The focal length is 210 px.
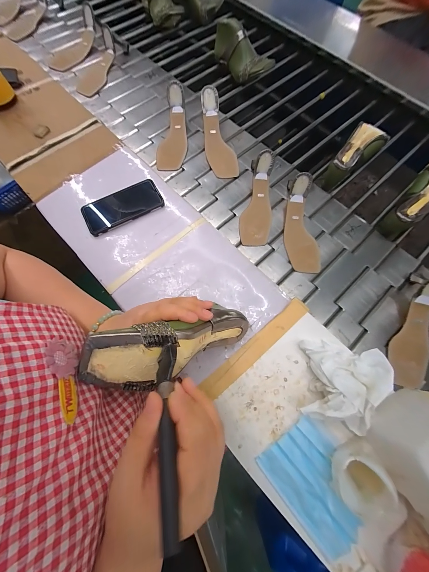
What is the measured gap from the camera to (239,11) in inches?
28.28

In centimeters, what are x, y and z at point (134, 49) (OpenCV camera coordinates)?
(-25.9, -76.5, 68.5)

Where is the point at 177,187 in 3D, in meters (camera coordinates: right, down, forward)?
(-0.095, -0.252, 0.541)

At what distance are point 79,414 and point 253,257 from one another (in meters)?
0.401

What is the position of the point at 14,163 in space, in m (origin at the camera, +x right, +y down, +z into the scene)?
(-0.459, -0.282, 0.487)

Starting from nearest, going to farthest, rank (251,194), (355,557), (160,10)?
1. (355,557)
2. (251,194)
3. (160,10)

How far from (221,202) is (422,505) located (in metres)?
0.596

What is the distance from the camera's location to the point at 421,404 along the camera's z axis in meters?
0.293

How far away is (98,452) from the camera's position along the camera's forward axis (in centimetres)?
19.9

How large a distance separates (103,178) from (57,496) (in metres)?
0.526

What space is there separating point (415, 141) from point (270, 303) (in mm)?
732

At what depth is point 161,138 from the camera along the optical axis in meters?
0.581

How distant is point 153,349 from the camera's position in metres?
0.220

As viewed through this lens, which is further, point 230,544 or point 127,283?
point 230,544

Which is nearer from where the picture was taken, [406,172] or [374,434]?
[374,434]

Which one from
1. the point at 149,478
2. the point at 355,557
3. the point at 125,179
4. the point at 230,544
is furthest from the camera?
the point at 230,544

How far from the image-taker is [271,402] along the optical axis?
343 millimetres

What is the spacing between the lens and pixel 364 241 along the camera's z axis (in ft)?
1.650

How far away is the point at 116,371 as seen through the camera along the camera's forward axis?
0.223 m

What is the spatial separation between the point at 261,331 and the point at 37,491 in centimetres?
31.5

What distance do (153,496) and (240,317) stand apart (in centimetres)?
22.1

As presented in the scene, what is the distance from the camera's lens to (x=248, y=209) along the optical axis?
0.517 m
